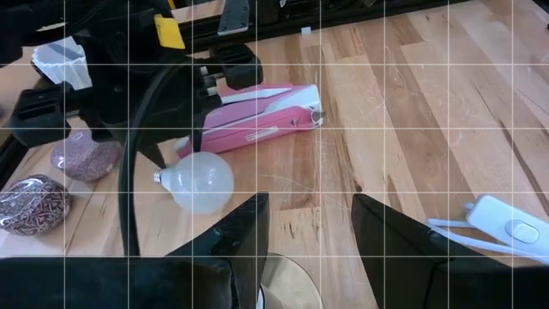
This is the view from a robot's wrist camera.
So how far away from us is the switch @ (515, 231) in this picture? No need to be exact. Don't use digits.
one hundred eighty-six millimetres

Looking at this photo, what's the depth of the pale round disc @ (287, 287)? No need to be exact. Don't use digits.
two hundred twenty-two millimetres

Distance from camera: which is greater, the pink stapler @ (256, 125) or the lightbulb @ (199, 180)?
the pink stapler

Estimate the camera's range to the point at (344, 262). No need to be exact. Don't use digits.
two hundred twenty-six millimetres

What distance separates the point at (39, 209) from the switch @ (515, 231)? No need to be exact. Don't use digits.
four hundred twelve millimetres

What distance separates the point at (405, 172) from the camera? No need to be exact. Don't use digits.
two hundred sixty-one millimetres

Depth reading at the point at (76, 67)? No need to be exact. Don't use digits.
two hundred sixty-five millimetres

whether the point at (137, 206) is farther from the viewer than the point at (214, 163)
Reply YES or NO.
YES

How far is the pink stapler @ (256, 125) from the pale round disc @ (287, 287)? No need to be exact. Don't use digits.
one hundred sixty-one millimetres

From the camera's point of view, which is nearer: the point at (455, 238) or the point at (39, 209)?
the point at (455, 238)

